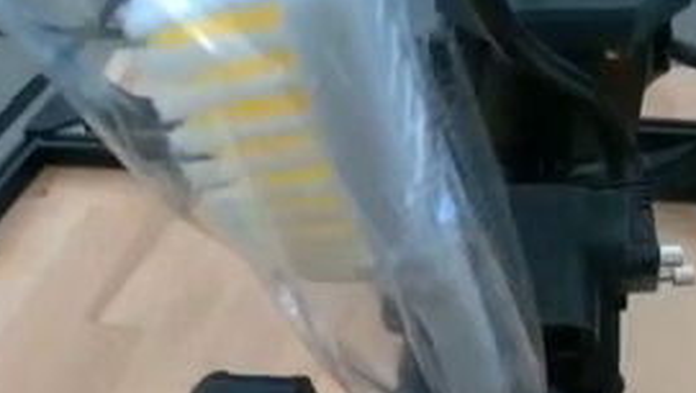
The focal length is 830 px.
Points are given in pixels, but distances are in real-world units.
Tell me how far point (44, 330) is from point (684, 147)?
0.438m

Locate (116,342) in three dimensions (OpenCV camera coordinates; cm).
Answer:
(-14.1, 9.0, 51.2)

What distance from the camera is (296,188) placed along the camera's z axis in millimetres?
86

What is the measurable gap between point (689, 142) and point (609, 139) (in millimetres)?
378

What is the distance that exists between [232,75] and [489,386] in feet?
0.136

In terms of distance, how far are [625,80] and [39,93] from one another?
2.438m

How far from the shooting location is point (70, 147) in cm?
66.0

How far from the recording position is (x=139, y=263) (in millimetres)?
569

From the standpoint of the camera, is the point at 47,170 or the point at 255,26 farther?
the point at 47,170

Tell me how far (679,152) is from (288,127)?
53.4 cm

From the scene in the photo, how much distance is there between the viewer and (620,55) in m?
0.211

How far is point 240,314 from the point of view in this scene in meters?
0.519

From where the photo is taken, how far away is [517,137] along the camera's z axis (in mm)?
228

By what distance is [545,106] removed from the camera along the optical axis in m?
0.222

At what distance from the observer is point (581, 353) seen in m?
0.195

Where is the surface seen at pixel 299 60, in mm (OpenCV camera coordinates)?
(-5, -13, 82)

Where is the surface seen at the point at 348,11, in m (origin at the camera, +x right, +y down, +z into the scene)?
(0.000, -0.017, 0.080)

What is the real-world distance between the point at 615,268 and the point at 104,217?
486 mm

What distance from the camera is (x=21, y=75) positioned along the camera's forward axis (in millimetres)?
2532
